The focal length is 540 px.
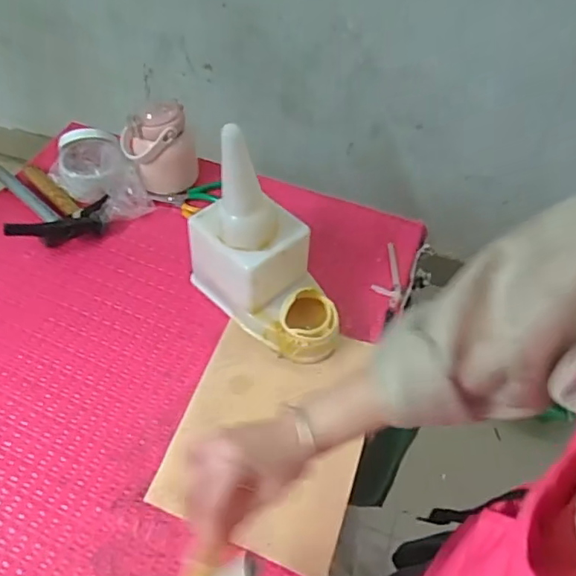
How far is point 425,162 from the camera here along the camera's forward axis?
1444 millimetres

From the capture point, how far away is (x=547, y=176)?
1438 mm

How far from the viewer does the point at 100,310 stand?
71.3 cm

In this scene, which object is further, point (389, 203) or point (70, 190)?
point (389, 203)

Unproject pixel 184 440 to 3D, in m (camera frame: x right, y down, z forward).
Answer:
(-0.114, 0.169, 0.593)

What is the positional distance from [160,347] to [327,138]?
3.249ft

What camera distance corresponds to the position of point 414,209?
152.9 centimetres

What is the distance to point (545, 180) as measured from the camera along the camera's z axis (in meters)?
1.443

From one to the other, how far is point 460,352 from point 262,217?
0.934 ft

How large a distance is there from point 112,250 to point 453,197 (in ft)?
3.335

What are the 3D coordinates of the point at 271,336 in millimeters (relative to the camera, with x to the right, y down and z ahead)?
(-22, 60, 673)

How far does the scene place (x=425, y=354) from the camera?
404mm

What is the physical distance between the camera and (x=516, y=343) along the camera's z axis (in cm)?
35.5

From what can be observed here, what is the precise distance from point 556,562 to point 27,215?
748mm

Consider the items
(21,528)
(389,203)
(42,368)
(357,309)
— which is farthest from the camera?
(389,203)

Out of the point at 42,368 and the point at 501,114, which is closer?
the point at 42,368

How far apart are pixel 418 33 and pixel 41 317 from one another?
968mm

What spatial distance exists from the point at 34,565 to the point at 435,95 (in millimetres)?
1207

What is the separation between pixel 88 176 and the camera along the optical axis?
2.667ft

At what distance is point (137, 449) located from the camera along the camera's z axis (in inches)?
23.39

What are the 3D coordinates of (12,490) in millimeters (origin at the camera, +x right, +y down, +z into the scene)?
(-293, 215, 556)

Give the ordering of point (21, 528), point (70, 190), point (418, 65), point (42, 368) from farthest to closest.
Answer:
point (418, 65), point (70, 190), point (42, 368), point (21, 528)
